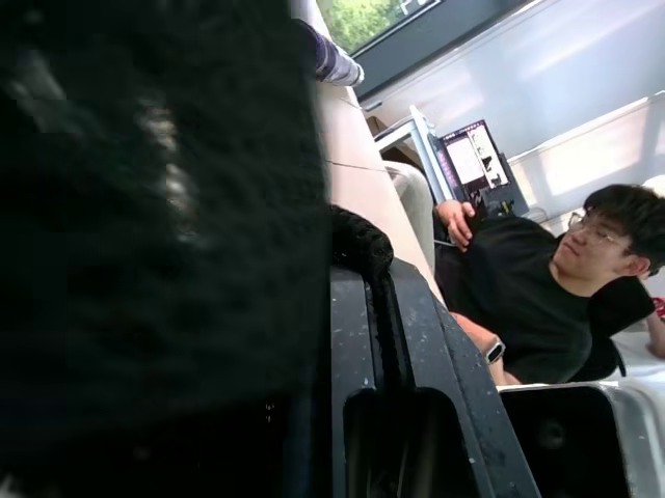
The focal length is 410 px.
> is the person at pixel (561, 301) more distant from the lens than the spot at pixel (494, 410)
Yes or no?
Yes.
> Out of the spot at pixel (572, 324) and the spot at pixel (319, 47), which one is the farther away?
The spot at pixel (572, 324).
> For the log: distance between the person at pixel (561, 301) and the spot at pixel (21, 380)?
Around 107.9 centimeters.
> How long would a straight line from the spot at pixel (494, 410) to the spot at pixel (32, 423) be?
Around 6.8 centimeters.
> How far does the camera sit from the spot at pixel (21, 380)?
Around 5.9 centimeters.
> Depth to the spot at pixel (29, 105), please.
Around 5.7 centimeters.
